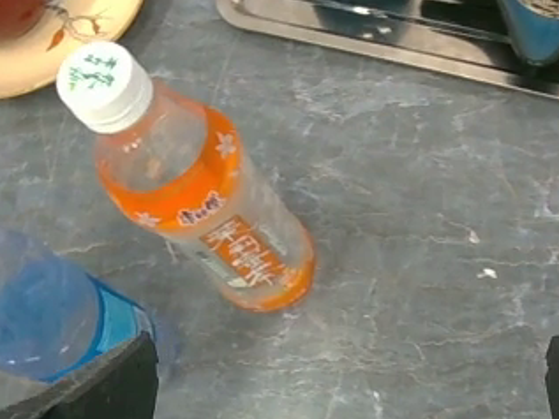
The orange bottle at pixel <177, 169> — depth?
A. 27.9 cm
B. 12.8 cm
A
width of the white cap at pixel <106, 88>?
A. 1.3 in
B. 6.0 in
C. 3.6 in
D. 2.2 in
A
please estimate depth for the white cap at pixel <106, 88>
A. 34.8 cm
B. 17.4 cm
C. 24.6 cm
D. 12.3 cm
C
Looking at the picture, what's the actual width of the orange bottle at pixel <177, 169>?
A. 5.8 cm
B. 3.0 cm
A
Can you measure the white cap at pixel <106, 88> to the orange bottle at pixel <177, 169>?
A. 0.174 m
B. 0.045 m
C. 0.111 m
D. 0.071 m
B
